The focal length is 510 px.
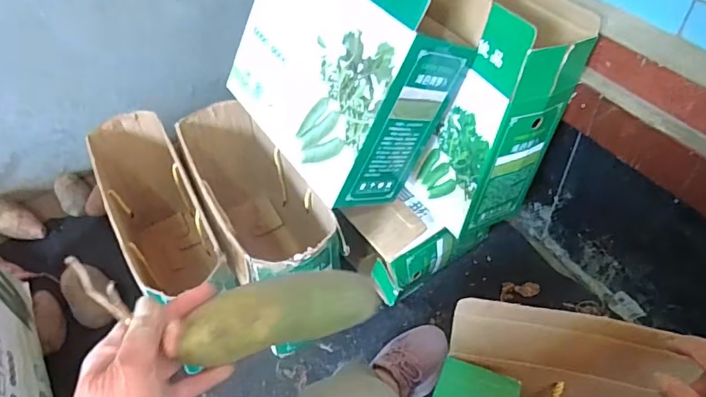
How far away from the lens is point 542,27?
2.278 feet

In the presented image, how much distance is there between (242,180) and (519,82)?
0.59m

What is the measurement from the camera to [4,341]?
0.68 m

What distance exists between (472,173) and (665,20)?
0.30 metres

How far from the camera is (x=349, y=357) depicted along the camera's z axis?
0.85m

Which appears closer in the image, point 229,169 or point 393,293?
point 393,293

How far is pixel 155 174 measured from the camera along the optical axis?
959mm

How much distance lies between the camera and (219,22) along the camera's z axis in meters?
1.08

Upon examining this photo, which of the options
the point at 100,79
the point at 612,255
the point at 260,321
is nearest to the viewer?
the point at 260,321

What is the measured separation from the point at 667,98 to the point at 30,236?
1.11m

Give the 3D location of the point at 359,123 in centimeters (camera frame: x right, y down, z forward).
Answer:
(0.9, -9.7, 66.3)

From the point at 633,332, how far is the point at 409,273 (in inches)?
18.28

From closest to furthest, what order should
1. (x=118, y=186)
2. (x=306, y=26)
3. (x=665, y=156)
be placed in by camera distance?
1. (x=665, y=156)
2. (x=306, y=26)
3. (x=118, y=186)

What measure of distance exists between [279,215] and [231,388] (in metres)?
0.34

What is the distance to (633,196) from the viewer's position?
73.0 centimetres

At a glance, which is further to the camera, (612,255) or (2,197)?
(2,197)

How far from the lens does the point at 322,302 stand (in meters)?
0.41

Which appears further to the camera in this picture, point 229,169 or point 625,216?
point 229,169

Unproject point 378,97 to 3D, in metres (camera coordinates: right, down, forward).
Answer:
(0.032, -0.126, 0.637)

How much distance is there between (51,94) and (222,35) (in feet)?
1.18

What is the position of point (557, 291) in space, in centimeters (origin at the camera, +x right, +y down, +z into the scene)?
(37.7, 17.1, 93.6)

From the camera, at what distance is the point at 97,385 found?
28.0cm

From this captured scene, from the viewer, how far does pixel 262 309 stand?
0.38 m
